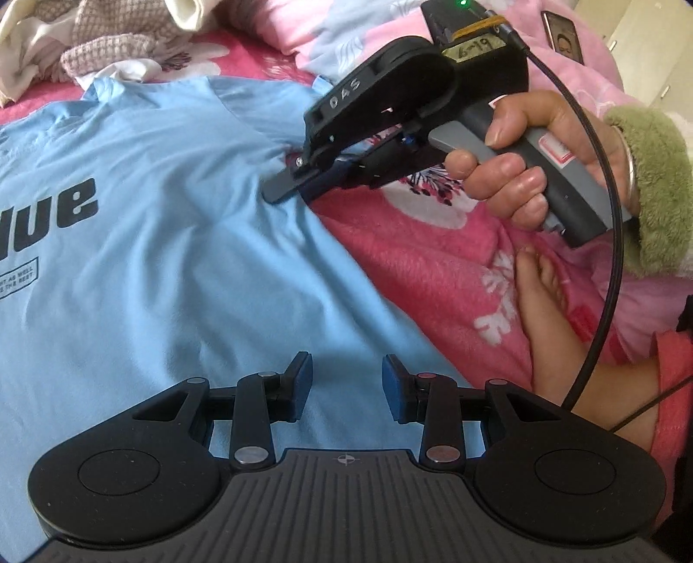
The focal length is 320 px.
Question: Depth reading at pixel (249, 431)?
Answer: Approximately 7.1 centimeters

Question: Is the camera closer to pixel (201, 182) than to pixel (534, 102)? Yes or no?
Answer: No

Question: Is pixel (563, 114) set back farther from the camera than pixel (196, 122)? Yes or no?
Answer: No

